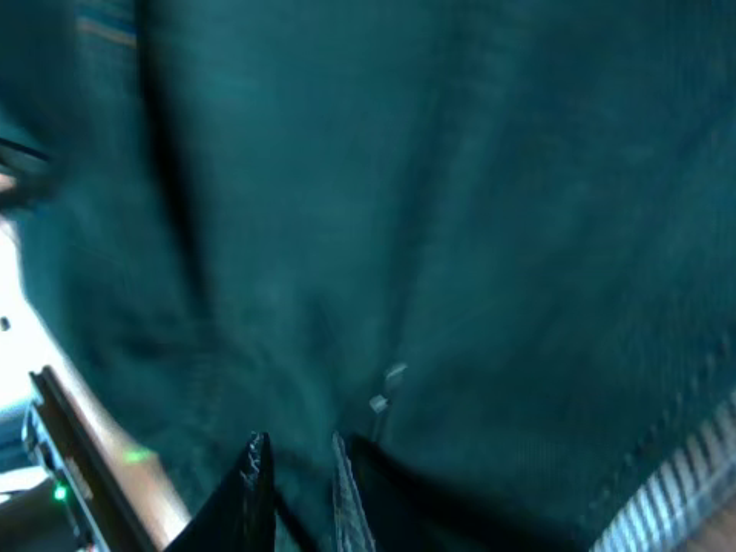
Query: At what distance from the camera does the dark fabric at x=469, y=190 appear, in inches? Answer in a sentence.
Result: The estimated depth of the dark fabric at x=469, y=190 from the camera is 3.4 inches.
Query: Give the lateral move that would center the gripper on the dark fabric at x=469, y=190. (Unit: inches) Answer in a sentence.
Result: In the left-right direction, the dark fabric at x=469, y=190 is displaced from the claw by 1.1 inches right.
Query: The dark fabric at x=469, y=190 relative to the end effector axis, up/down, as seen from the wrist camera, in inches? Answer in a sentence.
Result: To bring the jaws onto the dark fabric at x=469, y=190 vertically in the wrist view, the gripper should travel 1.9 inches up.
